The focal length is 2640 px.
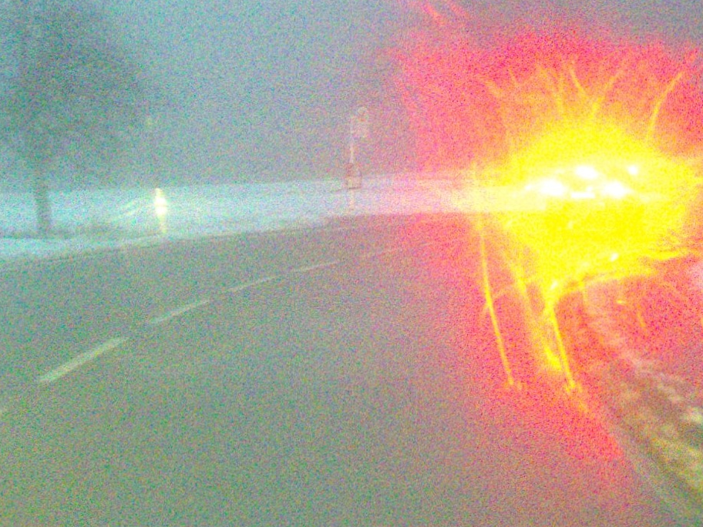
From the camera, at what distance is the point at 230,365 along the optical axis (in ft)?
62.1

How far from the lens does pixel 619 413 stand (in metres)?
16.4

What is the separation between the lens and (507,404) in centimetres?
1693

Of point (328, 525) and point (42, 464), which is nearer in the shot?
point (328, 525)

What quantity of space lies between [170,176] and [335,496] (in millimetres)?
36462

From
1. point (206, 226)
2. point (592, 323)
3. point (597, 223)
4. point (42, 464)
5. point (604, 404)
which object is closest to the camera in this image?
point (42, 464)

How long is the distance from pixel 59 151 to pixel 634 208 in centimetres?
1351

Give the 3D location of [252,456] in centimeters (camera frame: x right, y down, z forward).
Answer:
(-50, 97, 1337)

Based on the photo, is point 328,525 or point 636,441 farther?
point 636,441

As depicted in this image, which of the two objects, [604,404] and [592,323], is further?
[592,323]

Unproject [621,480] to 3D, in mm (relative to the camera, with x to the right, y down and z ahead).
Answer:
(1310, 1045, 12874)

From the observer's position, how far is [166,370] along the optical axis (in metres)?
17.7

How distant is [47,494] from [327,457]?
2210 millimetres

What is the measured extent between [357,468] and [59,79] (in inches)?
1814

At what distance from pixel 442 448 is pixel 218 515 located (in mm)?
3068

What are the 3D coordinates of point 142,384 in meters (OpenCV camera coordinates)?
(-1.35, 0.78, 17.06)

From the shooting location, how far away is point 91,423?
1467cm

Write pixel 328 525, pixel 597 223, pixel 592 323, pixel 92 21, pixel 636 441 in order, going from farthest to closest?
pixel 92 21, pixel 597 223, pixel 592 323, pixel 636 441, pixel 328 525

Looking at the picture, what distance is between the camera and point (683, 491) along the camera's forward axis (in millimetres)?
12534

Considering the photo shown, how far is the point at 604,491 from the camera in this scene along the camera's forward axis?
1272 cm

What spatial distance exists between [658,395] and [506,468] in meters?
3.96

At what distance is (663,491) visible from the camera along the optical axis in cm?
1231

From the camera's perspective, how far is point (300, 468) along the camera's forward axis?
12841mm
